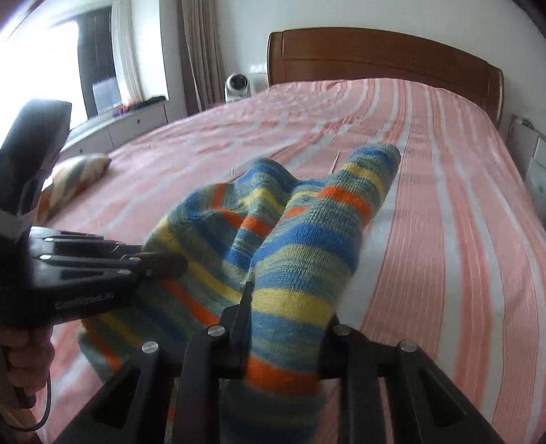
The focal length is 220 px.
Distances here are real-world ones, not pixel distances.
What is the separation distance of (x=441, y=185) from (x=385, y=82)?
39.27 inches

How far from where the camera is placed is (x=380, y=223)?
0.275 metres

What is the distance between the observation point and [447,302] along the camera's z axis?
16.7cm

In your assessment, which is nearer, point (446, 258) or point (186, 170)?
point (446, 258)

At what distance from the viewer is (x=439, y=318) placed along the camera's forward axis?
0.156m

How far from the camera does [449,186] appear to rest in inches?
13.81

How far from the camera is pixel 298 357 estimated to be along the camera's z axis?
0.064m

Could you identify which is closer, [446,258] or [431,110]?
[446,258]

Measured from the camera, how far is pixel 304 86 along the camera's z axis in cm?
130.6

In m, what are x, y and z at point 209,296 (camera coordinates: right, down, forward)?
(-0.050, 0.057, 0.161)

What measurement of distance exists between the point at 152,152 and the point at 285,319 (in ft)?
2.161

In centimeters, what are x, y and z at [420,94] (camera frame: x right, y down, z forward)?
(78.6, -69.5, 84.2)

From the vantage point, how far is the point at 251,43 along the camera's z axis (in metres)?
1.508

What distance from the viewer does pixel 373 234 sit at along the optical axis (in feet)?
0.852

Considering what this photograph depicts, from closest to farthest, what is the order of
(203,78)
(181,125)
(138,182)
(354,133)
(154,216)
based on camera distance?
(154,216) → (138,182) → (354,133) → (181,125) → (203,78)

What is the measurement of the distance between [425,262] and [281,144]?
1.359 feet

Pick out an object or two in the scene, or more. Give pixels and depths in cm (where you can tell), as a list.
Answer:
- white fan (238, 86): 173.0 cm
- patterned cushion (73, 179)

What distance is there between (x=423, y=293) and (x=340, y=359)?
0.600 ft
